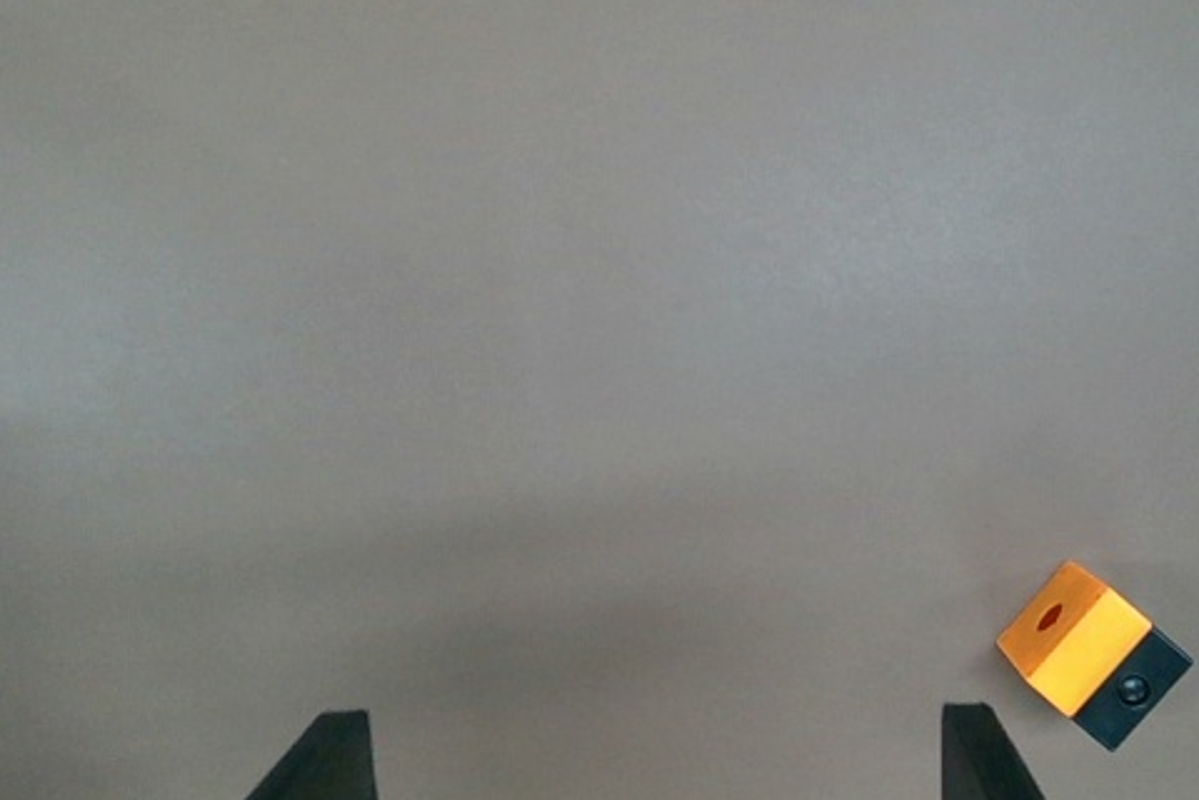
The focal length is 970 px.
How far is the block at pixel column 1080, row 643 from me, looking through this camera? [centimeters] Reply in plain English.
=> The block at pixel column 1080, row 643 has a depth from the camera of 54.0 centimeters.
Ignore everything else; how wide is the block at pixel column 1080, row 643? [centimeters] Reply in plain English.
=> The real-world width of the block at pixel column 1080, row 643 is close to 8.8 centimeters.
